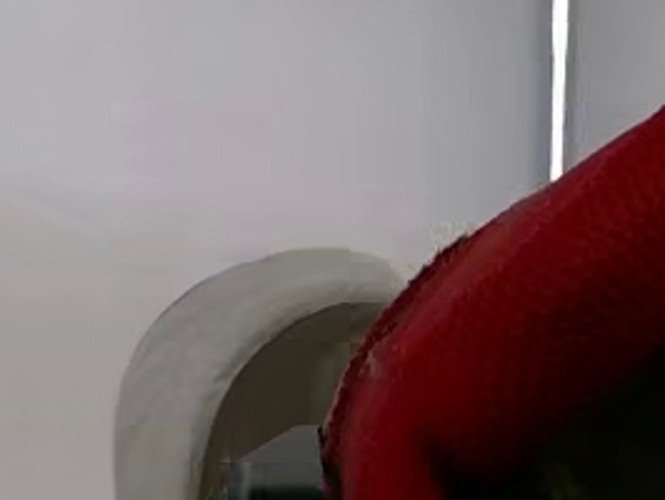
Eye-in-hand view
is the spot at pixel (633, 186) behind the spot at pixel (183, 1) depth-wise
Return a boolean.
False
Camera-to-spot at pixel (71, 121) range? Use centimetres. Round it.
80 cm
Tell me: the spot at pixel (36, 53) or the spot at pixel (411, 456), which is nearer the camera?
The spot at pixel (411, 456)
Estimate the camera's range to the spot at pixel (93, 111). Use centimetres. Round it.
81 cm
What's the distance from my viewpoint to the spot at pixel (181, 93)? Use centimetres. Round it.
83 cm
